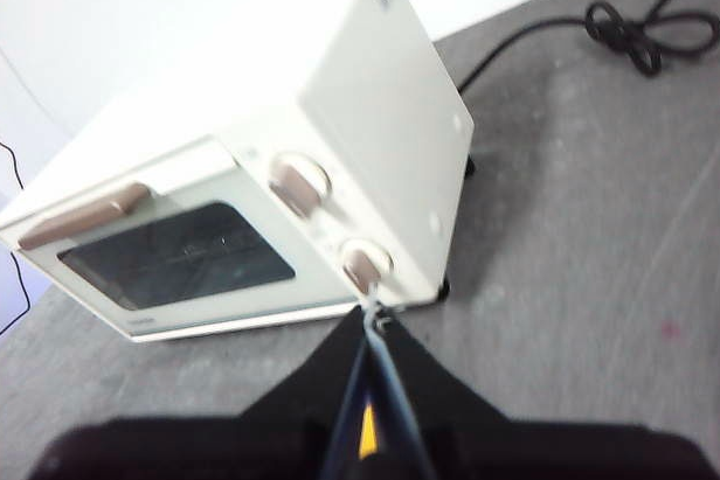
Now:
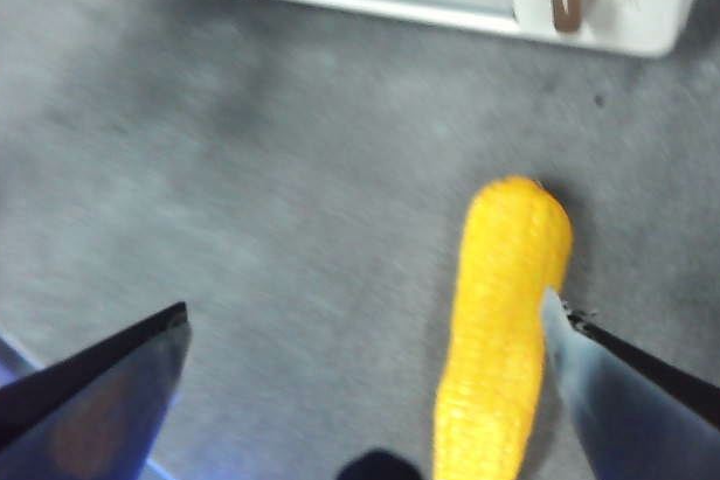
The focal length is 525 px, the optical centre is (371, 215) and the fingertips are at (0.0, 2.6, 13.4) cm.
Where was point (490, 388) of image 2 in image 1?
out of view
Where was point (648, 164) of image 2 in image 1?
[457, 365]
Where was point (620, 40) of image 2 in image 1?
[409, 296]
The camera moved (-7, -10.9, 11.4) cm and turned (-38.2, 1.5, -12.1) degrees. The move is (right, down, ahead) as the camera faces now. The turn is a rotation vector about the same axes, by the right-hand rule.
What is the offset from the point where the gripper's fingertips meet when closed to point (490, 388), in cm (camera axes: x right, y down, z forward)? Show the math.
Same point in image 1: out of view, so can't triangulate
Depth by eye ≈ 19.9 cm
Right of the camera = (x - centre x) × depth / focal length = (490 - 371) × 19.9 / 525 = 4.5 cm
Down from the camera = (y - centre y) × depth / focal length = (388 - 215) × 19.9 / 525 = 6.6 cm
From the fingertips = (right, down, depth) - fingertips = (4.5, 6.6, 19.9) - (0.0, 2.6, 13.4) = (4.5, 4.0, 6.5) cm
Would closing now pinch that exact spot? no
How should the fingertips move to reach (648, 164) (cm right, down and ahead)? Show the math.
Same point in image 1: (457, 365)
Lens distortion: small
With the camera's turn undone = (457, 365) rotated by (38.2, -1.5, 12.1) degrees = (449, 17)
Parallax in x = 449 - 648 = -199 px
Pixels from centre = 449 - 371 = 78 px
Depth = (focal length × move right - pixels from centre × move ahead) / parallax = (525 × (-7) - 78 × 11.4) / (-199) = (-3675 - 889.2) / (-199) = -4564.2 / (-199) = 22.9 cm
Right of the camera = (x - centre x) × depth / focal length = (648 - 371) × 22.9 / 525 = 12.1 cm
Down from the camera = (y - centre y) × depth / focal length = (164 - 215) × 22.9 / 525 = -2.2 cm
From the fingertips = (right, down, depth) - fingertips = (12.1, -2.2, 22.9) - (0.0, 2.6, 13.4) = (12.1, -4.8, 9.5) cm
Would closing now pinch that exact spot? no
